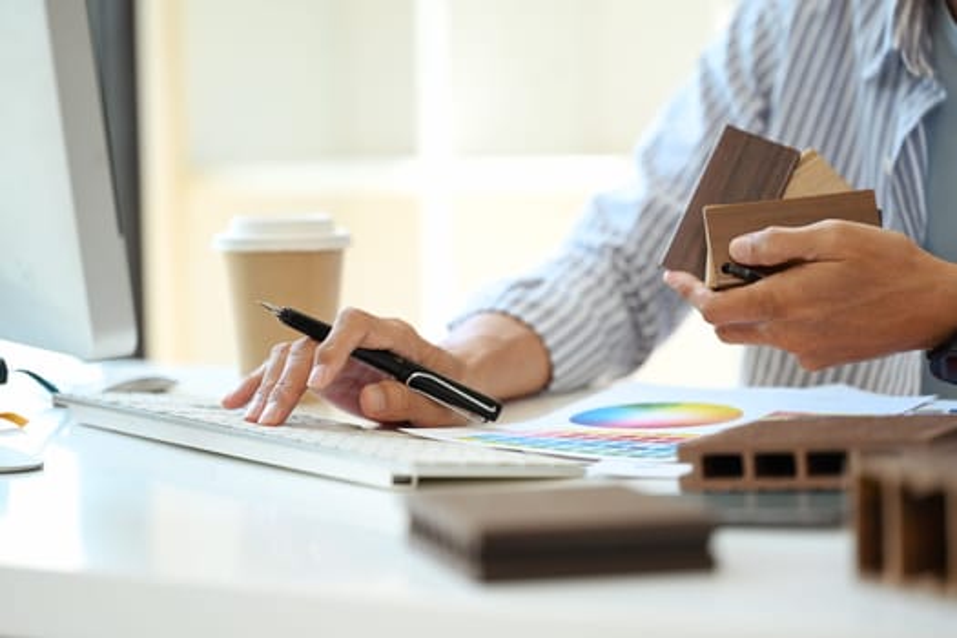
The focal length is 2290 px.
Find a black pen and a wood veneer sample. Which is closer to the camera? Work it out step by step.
Black pen: at (400, 369), depth ≈ 135.2 cm
Wood veneer sample: at (560, 529), depth ≈ 93.8 cm
Depths: 93.8 < 135.2
Closer: wood veneer sample
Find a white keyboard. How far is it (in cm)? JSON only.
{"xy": [305, 443], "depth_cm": 120.4}
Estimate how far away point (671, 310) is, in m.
1.751
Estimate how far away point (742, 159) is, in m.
1.317
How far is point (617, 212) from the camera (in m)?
1.738
